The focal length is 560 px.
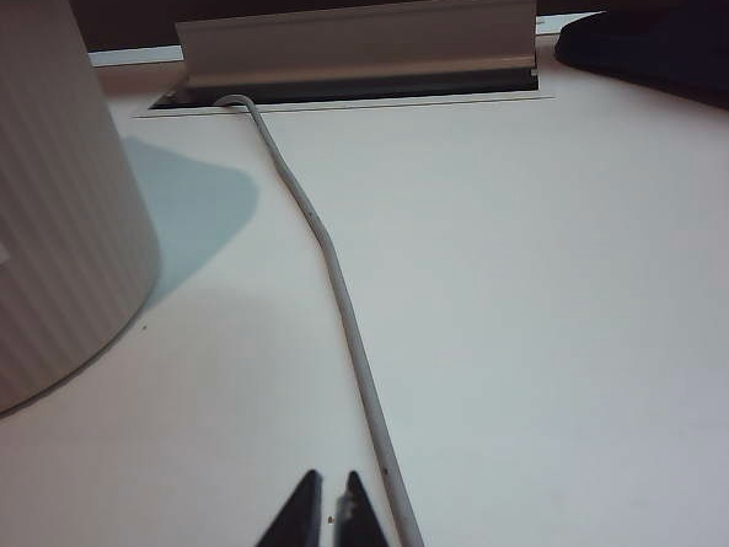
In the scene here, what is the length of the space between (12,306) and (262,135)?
282 millimetres

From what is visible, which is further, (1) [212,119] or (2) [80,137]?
(1) [212,119]

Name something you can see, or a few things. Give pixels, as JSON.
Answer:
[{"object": "grey cable", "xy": [338, 283]}]

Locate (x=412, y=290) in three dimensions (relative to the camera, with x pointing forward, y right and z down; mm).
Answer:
(297, 26, 9)

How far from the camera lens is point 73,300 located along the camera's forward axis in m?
0.262

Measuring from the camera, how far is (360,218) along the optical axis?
359mm

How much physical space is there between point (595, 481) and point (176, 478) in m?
0.162

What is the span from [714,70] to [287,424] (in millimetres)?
387

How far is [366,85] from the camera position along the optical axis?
536 mm

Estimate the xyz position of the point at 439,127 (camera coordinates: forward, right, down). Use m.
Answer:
(0.445, 0.060, -0.117)

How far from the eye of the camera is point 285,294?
31.1 cm

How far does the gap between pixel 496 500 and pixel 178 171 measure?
35.5 cm

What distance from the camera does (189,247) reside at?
1.182 ft

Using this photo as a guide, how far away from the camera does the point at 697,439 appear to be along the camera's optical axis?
208mm

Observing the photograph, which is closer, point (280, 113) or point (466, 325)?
point (466, 325)

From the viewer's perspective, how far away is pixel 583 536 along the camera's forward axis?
0.187m

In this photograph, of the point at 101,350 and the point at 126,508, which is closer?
the point at 126,508

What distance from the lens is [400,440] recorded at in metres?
0.227
